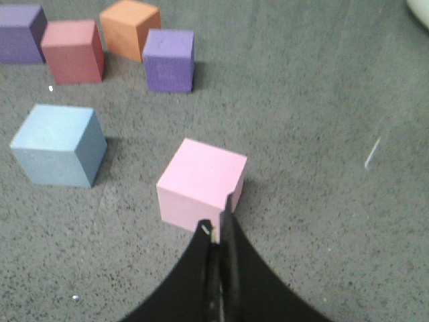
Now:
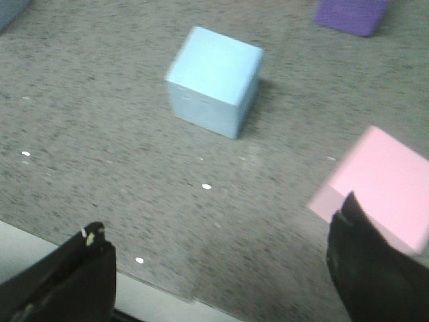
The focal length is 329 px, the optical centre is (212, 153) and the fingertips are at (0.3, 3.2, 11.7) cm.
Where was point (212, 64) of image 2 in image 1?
[52, 127]
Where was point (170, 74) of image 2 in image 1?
[15, 142]
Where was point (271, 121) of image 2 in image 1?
[122, 166]
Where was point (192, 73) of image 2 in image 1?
[34, 137]
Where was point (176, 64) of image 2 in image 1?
[20, 134]
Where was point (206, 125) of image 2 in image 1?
[61, 181]
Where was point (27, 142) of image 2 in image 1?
out of view
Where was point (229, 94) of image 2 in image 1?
[68, 144]
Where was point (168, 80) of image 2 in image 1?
[14, 148]
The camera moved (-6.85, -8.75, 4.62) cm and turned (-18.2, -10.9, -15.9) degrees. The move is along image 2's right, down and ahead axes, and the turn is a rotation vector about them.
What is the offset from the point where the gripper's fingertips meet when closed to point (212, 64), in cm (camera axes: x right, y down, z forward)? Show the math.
Same point in image 1: (52, 127)
Lens distortion: small
Corrected for the turn = (52, 127) rotated by (18.2, 10.9, 15.9) degrees = (140, -15)
Disparity in y = -15 - 64 = -79 px
Pixels from centre = -15 - 153 = -168 px
Depth = (focal length * move down - pixels from centre * move ahead) / disparity = (329 * (-8.75) - (-168) * 4.62) / (-79) = (-2878.75 - (-776.16)) / (-79) = -2102.59 / (-79) = 26.6 cm
Right of the camera = (x - centre x) * depth / focal length = (212 - 212) * 26.6 / 329 = 0.0 cm
Down from the camera = (y - centre y) * depth / focal length = (64 - 153) * 26.6 / 329 = -7.2 cm
Offset = (right, down, depth) - fingertips = (0.0, -7.2, 26.6) - (0.3, 3.2, 11.7) = (-0.3, -10.4, 14.9) cm
If I closed now, would that point be between the fingertips? no
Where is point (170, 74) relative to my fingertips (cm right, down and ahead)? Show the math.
Same point in image 1: (15, 142)
Lens distortion: small
Corrected for the turn = (15, 142) rotated by (18.2, 10.9, 15.9) degrees = (104, -7)
Disparity in y = -7 - 74 = -81 px
Pixels from centre = -7 - 153 = -160 px
Depth = (focal length * move down - pixels from centre * move ahead) / disparity = (329 * (-8.75) - (-160) * 4.62) / (-81) = (-2878.75 - (-739.2)) / (-81) = -2139.55 / (-81) = 26.4 cm
Right of the camera = (x - centre x) * depth / focal length = (170 - 212) * 26.4 / 329 = -3.4 cm
Down from the camera = (y - centre y) * depth / focal length = (74 - 153) * 26.4 / 329 = -6.3 cm
Offset = (right, down, depth) - fingertips = (-3.4, -6.3, 26.4) - (0.3, 3.2, 11.7) = (-3.7, -9.5, 14.7) cm
If I closed now, would that point be between the fingertips? no
